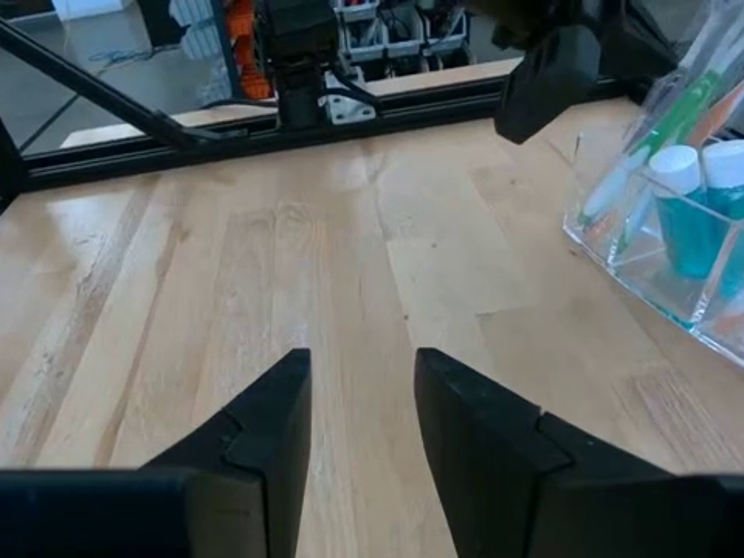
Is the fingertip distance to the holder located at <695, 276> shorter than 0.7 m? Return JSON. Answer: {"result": true}
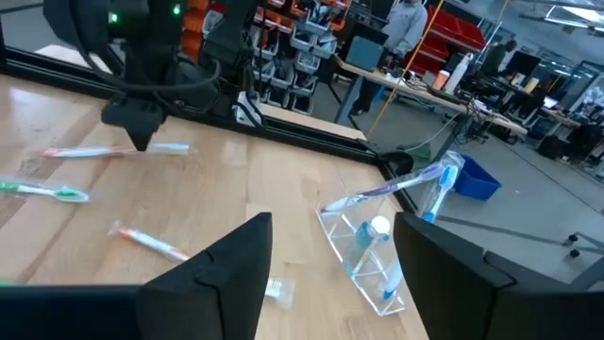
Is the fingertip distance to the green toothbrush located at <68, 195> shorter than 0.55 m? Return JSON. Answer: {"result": true}
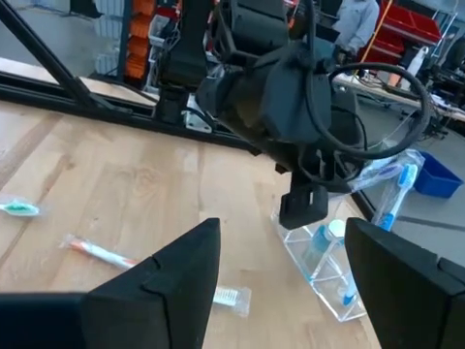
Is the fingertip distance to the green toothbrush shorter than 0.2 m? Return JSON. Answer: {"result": false}
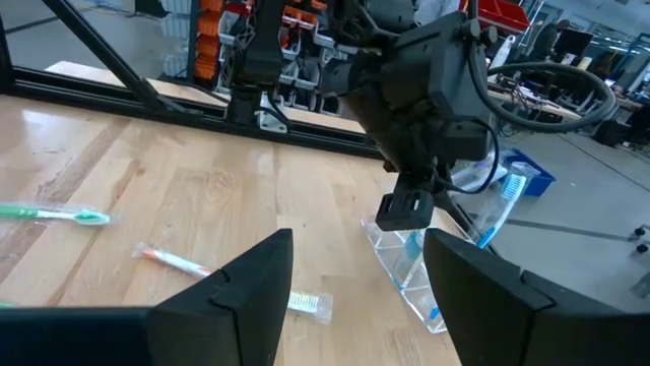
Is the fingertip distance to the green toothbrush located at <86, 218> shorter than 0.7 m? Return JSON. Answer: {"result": true}
